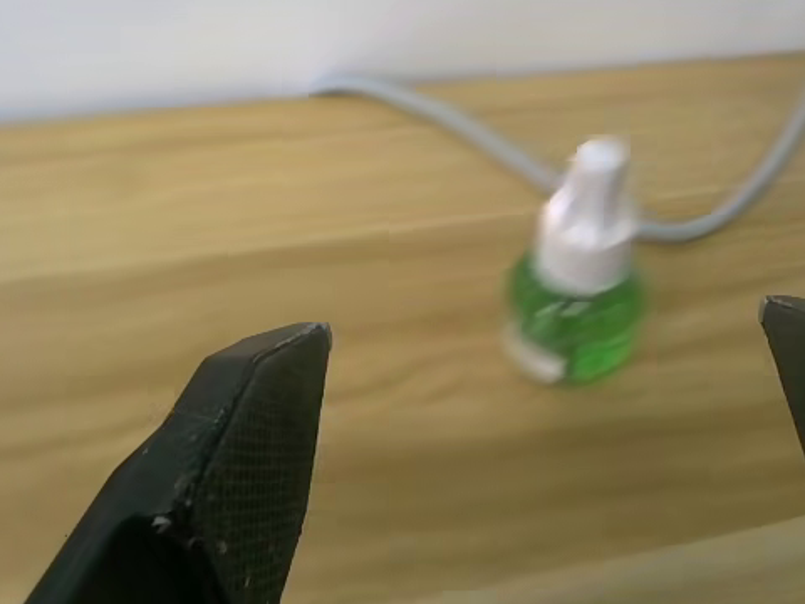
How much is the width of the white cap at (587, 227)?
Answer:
The white cap at (587, 227) measures 2.4 cm across.
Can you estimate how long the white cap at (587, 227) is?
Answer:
The object referred to as the white cap at (587, 227) is roughly 4.1 cm long.
